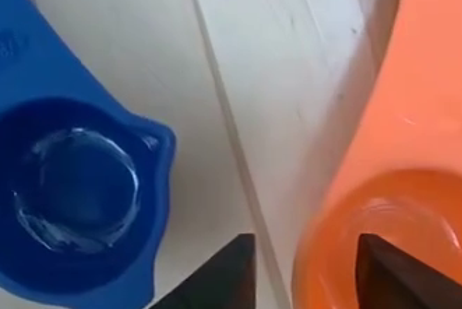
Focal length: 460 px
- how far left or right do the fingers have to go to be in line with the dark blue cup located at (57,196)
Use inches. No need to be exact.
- left by 3 inches
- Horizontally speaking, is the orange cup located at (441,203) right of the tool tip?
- yes
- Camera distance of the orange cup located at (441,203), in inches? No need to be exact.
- 5 inches
